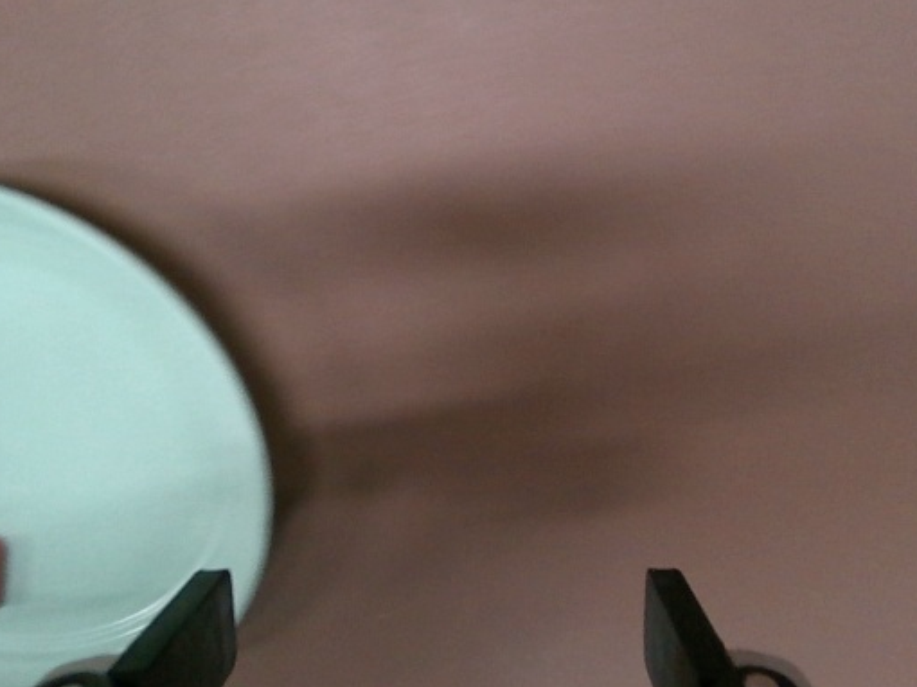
how far left right up down to get on the green plate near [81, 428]
In centimetres, please. Tell me briefly.
Answer:
12.9 centimeters to the left and 1.8 centimeters up.
how much further does the gripper need to advance to be level with the green plate
In centimetres, please. Tell me briefly.
Answer:
7.6 centimeters ahead.
